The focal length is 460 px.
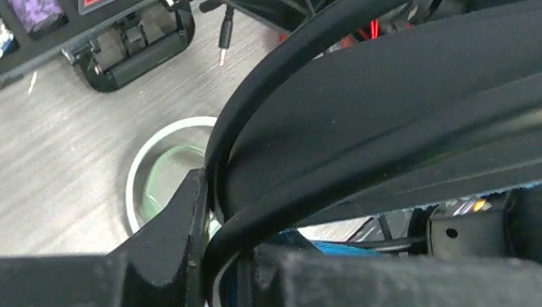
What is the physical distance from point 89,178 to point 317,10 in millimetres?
310

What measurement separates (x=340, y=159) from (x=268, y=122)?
0.032 m

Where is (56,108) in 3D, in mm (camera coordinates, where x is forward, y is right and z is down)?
(467, -227, -47)

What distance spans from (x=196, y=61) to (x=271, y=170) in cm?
46.5

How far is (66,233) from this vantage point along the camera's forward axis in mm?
470

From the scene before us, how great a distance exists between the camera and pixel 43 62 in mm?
437

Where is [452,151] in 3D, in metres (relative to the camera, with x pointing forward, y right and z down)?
(0.069, 0.026, 0.000)

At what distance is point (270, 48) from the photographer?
588mm

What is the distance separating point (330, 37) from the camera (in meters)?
0.089

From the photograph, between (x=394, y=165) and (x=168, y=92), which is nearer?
(x=394, y=165)

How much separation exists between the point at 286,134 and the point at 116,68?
0.419m

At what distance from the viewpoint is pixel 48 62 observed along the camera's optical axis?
18.28 inches

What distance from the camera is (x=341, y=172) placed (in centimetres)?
7.5

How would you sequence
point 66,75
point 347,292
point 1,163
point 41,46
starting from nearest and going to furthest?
point 347,292
point 41,46
point 1,163
point 66,75

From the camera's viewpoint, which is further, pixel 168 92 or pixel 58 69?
pixel 168 92

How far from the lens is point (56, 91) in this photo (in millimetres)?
468

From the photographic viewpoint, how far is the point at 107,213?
490mm

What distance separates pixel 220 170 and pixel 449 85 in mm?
55

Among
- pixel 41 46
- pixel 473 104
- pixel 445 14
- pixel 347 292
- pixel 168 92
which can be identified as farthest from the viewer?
pixel 168 92

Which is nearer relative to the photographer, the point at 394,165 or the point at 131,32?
the point at 394,165

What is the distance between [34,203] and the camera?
0.456 m

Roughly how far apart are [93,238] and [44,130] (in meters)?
0.125

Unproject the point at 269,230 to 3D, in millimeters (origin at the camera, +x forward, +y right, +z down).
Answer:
(83, -1, 13)
